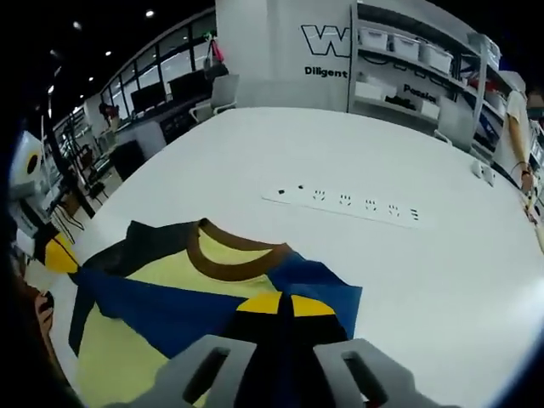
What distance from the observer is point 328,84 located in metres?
0.692

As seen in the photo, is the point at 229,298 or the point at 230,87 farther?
the point at 230,87

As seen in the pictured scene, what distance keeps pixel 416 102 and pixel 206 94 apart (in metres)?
2.524

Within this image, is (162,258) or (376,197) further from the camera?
(376,197)

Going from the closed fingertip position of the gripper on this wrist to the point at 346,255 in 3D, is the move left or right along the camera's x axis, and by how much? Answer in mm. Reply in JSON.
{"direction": "right", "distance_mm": 64}

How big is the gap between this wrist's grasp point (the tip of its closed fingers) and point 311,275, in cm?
5.1

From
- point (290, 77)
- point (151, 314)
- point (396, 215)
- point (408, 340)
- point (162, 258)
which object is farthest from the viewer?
point (290, 77)

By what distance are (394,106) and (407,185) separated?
1.608 m

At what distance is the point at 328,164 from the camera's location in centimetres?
34.5

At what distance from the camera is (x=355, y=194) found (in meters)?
0.278

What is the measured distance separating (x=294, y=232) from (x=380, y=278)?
122 mm

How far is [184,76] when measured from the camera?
2.114 m

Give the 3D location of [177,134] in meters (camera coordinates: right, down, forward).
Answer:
(-1.192, -0.877, 1.625)

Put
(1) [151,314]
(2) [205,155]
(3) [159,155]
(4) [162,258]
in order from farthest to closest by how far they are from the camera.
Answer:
(3) [159,155]
(2) [205,155]
(4) [162,258]
(1) [151,314]

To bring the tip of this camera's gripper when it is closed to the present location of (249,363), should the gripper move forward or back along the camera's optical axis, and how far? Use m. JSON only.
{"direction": "back", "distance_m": 0.082}

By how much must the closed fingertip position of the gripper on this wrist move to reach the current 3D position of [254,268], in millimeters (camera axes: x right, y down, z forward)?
(-42, 5, 58)

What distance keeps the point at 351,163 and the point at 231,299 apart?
33.0 cm

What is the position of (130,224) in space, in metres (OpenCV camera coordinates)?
(-0.246, 0.020, 0.211)

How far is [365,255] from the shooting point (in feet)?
0.652

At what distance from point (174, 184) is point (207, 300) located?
270mm

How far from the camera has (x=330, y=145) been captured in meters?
0.408

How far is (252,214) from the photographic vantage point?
255 mm

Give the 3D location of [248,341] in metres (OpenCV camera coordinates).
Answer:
(-0.014, 0.053, 0.059)

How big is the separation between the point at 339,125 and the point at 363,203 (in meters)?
0.385

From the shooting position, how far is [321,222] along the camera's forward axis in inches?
9.42

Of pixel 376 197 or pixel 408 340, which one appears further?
pixel 376 197

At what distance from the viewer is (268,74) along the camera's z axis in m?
1.703
